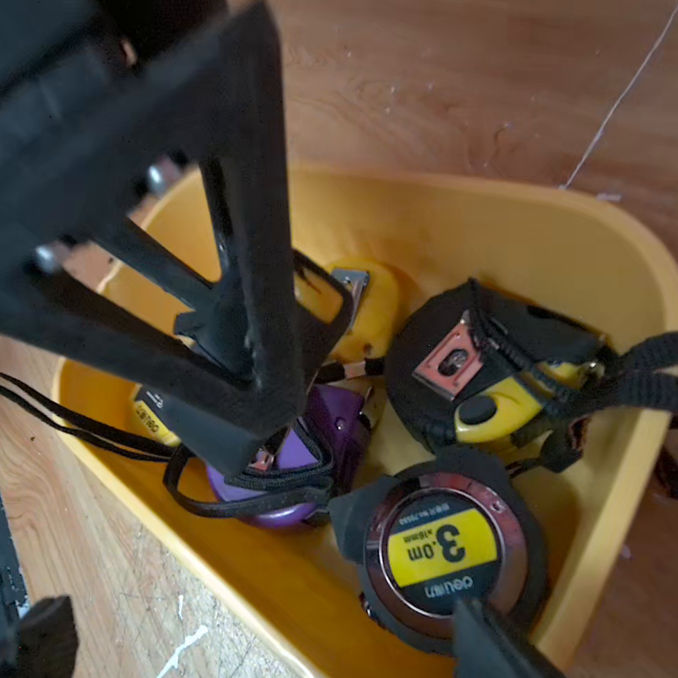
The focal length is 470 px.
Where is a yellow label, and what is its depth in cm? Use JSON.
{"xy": [454, 543], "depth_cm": 14.6}
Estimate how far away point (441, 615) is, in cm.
14.2
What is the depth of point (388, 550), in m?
0.155
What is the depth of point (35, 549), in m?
0.292
